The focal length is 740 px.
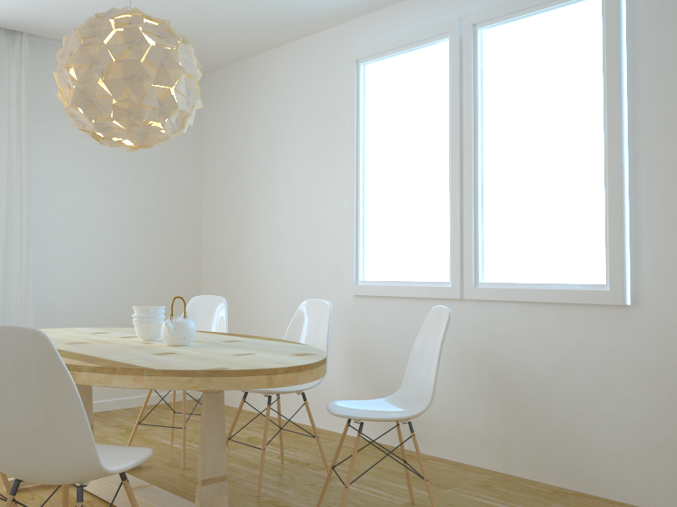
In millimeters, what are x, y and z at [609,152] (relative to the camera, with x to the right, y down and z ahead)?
(1259, -471, 3369)

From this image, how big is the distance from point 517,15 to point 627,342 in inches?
69.2

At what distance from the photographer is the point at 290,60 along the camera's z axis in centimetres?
533

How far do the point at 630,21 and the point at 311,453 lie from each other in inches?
113

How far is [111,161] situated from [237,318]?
1540mm

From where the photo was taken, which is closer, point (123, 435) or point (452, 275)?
point (452, 275)

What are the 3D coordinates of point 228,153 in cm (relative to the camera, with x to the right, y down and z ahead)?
(-88, -80, 592)

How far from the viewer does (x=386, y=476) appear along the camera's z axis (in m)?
3.81

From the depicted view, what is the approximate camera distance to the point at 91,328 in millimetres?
4150

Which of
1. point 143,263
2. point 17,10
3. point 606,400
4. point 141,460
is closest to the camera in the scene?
point 141,460

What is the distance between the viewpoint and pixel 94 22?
10.3ft

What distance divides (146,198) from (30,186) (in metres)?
0.90

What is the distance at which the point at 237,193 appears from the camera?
19.1ft

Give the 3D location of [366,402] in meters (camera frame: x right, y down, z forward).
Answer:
(0.13, 0.66, 3.31)

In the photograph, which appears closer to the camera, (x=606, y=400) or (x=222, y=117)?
(x=606, y=400)

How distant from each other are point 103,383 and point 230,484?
1.38 meters

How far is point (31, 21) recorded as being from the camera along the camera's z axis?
195 inches

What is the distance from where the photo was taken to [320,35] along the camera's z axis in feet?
16.6

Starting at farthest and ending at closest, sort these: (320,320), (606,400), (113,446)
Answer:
(320,320), (606,400), (113,446)

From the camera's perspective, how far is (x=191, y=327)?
127 inches

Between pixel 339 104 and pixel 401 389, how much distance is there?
226 centimetres

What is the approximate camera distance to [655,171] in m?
3.25

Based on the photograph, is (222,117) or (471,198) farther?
(222,117)
